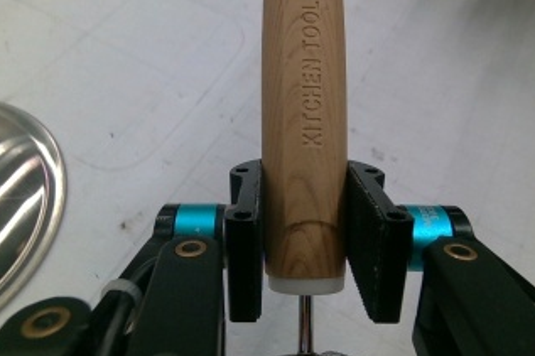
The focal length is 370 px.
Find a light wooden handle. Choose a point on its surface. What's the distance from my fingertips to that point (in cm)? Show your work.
Where the fingertips would meet: at (299, 198), depth ≈ 11.4 cm
Light wooden handle: at (304, 152), depth ≈ 9.3 cm
Forward = object depth − fingertip depth = 9.3 − 11.4 = -2.1 cm
Right of the fingertips ≈ 0.0 cm
Down from the fingertips ≈ -1.3 cm
Total distance = √(forward² + right² + down²) = √((-2.1)² + 0.0² + (-1.3)²) = 2.5 cm
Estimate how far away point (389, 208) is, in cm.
7.7
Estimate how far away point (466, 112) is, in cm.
23.6
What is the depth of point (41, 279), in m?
0.175
